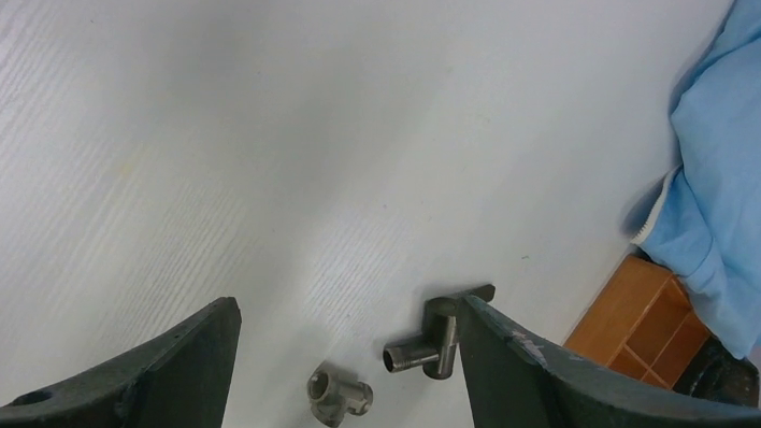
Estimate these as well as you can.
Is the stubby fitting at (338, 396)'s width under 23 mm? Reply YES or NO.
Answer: NO
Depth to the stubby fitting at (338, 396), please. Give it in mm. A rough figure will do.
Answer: 339 mm
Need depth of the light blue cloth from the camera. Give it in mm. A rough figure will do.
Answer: 451 mm
